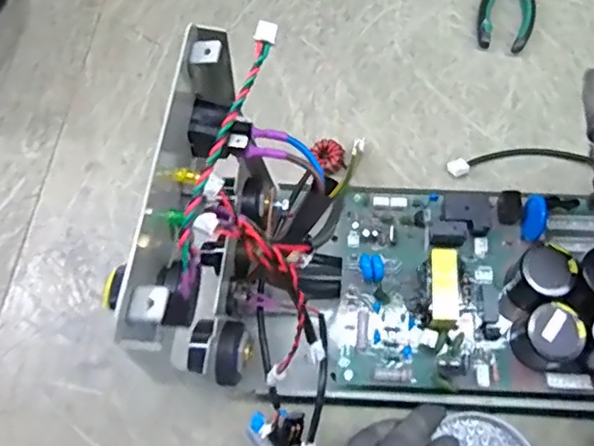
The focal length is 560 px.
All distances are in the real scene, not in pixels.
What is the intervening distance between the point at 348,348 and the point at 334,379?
21 mm

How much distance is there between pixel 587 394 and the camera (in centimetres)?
37.0

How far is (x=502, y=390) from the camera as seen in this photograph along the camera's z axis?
37.8 centimetres

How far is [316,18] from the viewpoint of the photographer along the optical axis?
1.713 feet

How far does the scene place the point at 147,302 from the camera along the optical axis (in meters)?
0.213

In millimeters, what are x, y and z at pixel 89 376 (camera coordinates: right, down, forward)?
(-145, 105, 451)

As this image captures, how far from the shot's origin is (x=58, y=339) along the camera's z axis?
460 mm

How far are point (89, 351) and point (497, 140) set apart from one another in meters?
0.360

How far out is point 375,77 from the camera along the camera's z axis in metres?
0.497

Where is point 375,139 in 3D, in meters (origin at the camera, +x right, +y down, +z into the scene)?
(0.069, -0.073, 0.475)

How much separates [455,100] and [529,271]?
18.8 cm

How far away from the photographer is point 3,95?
0.530m

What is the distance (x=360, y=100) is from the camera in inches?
19.43

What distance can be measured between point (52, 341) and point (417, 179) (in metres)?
0.304

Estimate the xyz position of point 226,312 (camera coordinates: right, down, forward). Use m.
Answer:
(-0.044, 0.055, 0.395)

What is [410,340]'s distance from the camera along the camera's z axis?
1.284ft

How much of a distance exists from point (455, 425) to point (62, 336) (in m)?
0.292
